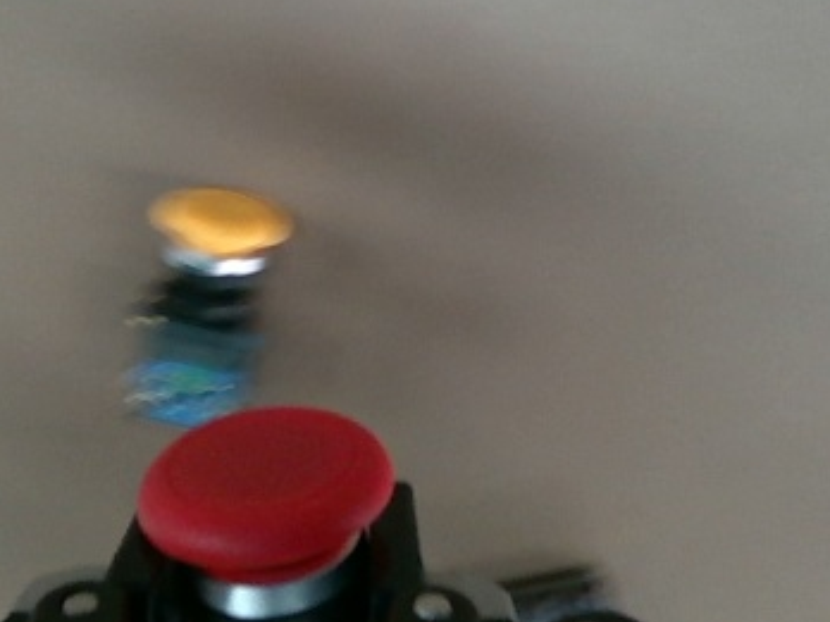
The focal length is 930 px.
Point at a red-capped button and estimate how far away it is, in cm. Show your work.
Pixel: (258, 496)
Endpoints: (139, 495), (387, 495)
Size in the image = 387 - 139 = 248 px
True size: about 3.8 cm
Distance = focal length * true size / size in the image = 930 * 3.8 / 248 = 14.2 cm
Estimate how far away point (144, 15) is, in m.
0.310
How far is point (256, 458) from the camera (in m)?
0.149
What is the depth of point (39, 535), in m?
0.370
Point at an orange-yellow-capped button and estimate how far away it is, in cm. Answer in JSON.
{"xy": [211, 222], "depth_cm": 29.8}
